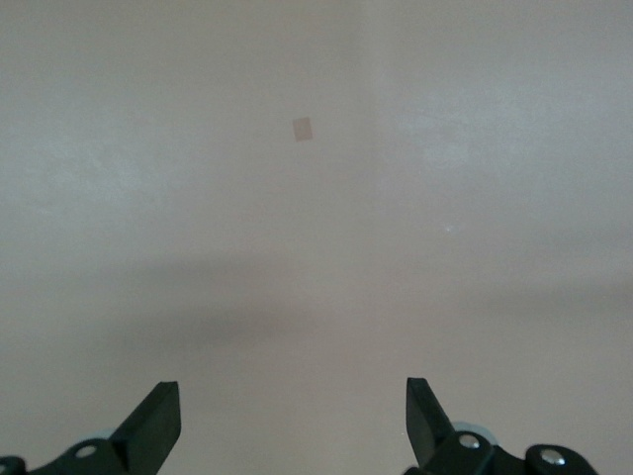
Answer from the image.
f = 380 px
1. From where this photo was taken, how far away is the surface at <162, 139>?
Approximately 52.8 cm
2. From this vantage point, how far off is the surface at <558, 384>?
Approximately 56.0 cm
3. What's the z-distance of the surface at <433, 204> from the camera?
Approximately 52.9 cm
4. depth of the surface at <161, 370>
Approximately 57.5 cm
